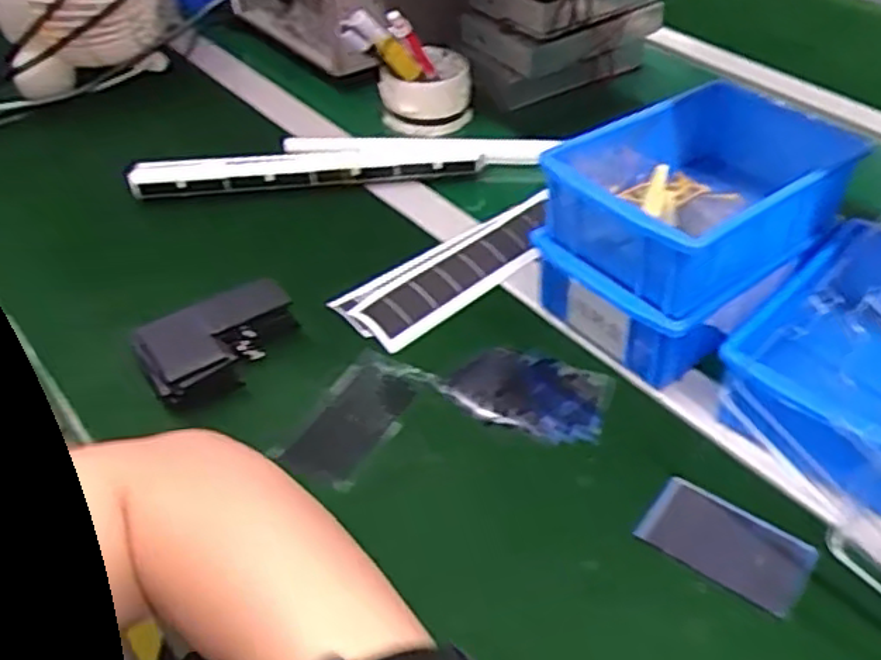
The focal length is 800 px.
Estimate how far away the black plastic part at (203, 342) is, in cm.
52.0
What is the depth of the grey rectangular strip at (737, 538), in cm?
45.5
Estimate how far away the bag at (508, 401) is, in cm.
53.5
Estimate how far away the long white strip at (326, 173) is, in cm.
67.9
